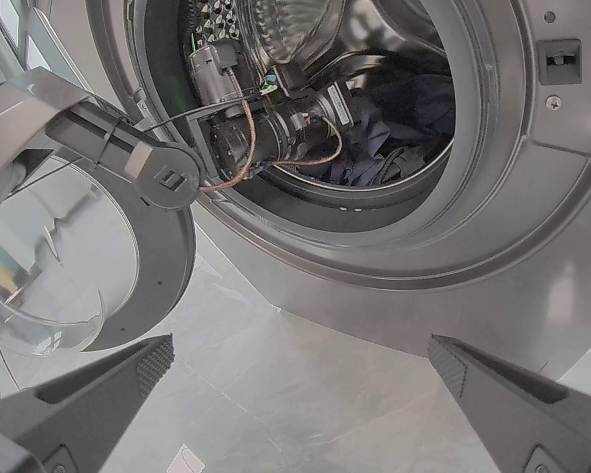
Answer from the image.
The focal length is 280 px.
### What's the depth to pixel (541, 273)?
171 mm

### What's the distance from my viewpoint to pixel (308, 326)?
607 mm

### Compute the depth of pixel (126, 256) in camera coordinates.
352 mm

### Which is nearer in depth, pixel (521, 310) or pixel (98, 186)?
Pixel (521, 310)

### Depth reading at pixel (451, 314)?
285 mm

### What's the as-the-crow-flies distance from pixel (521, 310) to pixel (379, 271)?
152 mm

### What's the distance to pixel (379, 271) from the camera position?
297 mm

